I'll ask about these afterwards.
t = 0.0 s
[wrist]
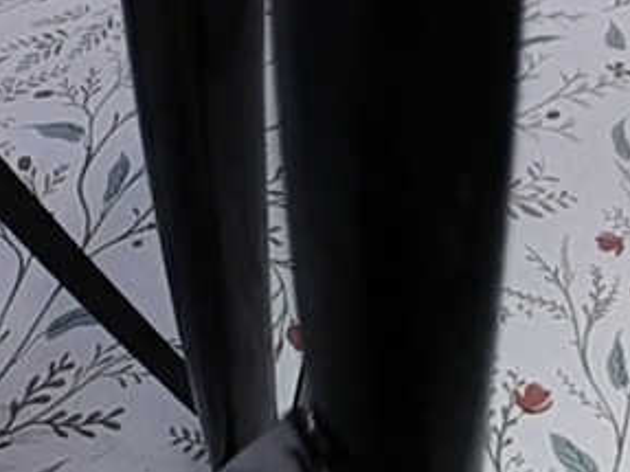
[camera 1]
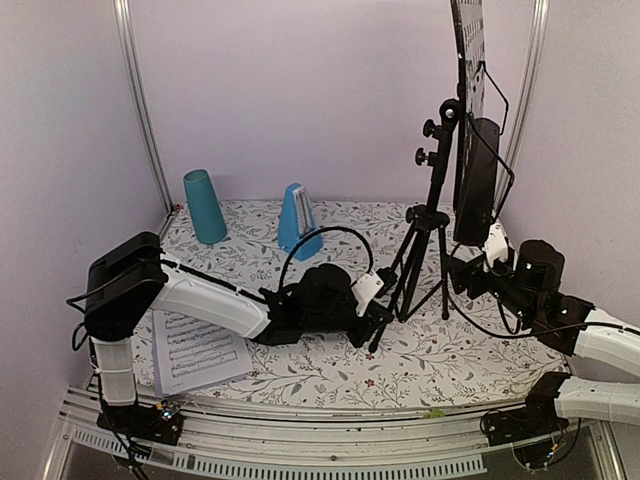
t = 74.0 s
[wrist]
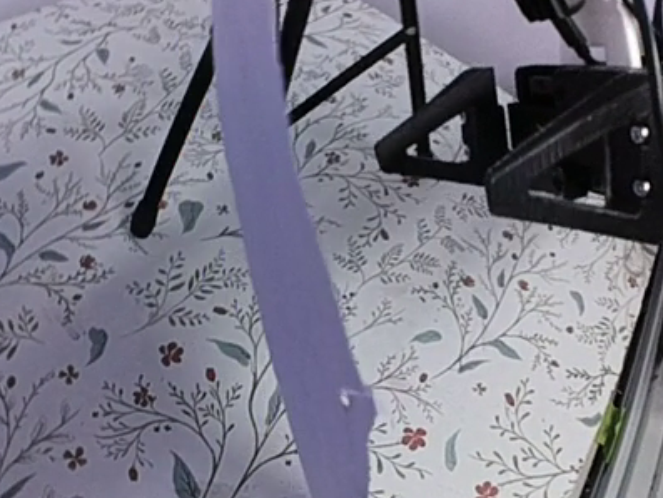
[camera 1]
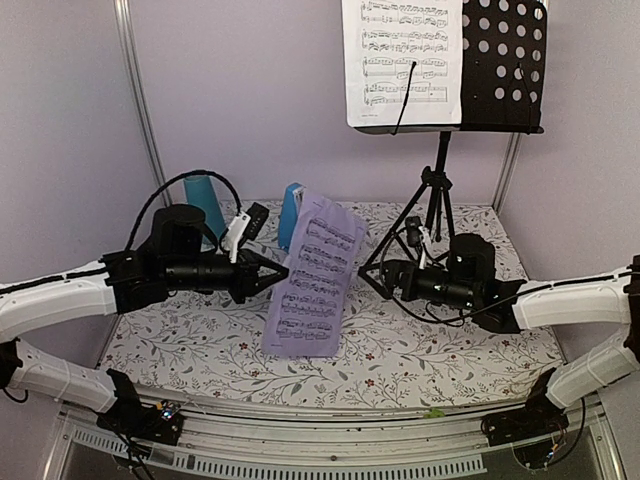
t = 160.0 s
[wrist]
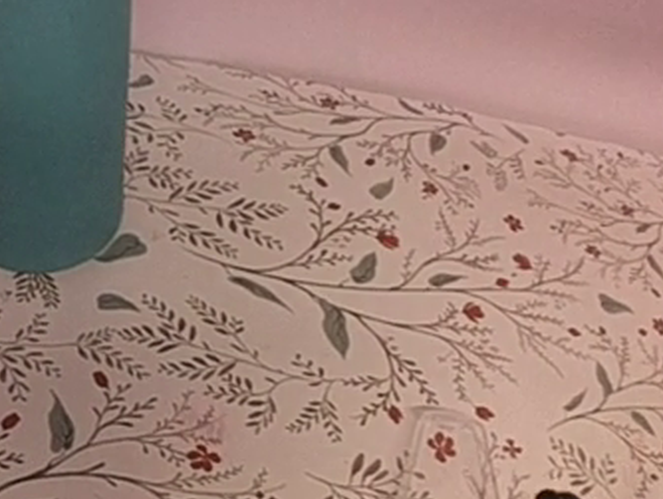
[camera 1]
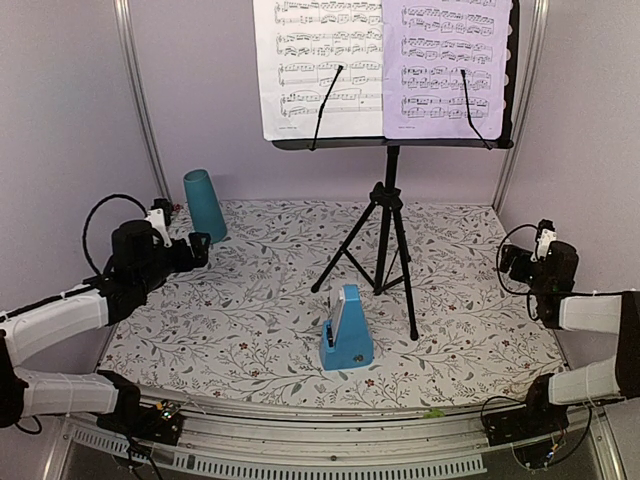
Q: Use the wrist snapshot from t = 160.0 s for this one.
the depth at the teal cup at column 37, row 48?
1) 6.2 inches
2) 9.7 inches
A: 2)
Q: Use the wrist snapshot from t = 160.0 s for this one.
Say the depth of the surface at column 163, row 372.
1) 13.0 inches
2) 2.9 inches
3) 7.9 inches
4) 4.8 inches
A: 1)
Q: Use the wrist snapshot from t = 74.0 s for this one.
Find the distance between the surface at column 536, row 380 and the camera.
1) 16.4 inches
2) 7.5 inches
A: 1)
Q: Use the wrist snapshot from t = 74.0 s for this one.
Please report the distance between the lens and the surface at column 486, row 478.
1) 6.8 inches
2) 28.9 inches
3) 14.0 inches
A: 3)
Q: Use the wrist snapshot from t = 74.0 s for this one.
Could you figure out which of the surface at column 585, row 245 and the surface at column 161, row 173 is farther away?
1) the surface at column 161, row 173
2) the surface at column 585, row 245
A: 2)
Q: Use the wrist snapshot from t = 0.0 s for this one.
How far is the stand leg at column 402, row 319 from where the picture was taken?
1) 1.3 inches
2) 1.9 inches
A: 2)
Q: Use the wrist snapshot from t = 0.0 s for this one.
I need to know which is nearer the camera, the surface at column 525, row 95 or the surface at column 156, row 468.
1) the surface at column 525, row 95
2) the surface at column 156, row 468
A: 2)
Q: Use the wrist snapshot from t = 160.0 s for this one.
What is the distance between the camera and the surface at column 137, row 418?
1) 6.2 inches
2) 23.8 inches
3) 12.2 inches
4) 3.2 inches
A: 3)
